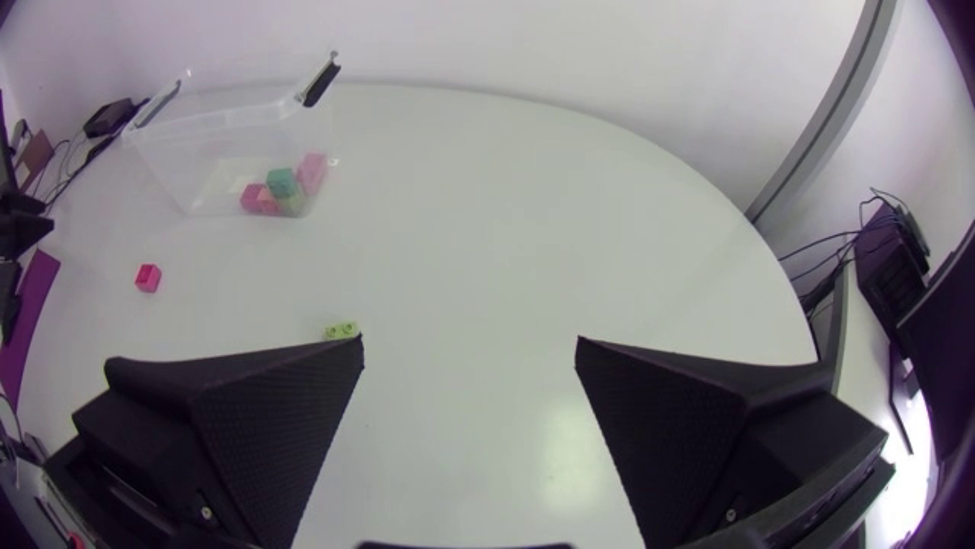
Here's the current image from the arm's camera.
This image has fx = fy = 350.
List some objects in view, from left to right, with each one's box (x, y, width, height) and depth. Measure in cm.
- clear plastic bin: [122, 52, 218, 165], 28.7 cm
- pink block: [241, 183, 24, 31], 37.1 cm
- pink block: [257, 186, 23, 28], 38.1 cm
- green block: [265, 168, 37, 33], 35.8 cm
- green block: [276, 194, 29, 23], 38.9 cm
- pink block: [297, 152, 31, 45], 39.3 cm
- green block: [324, 322, 36, 20], 32.7 cm

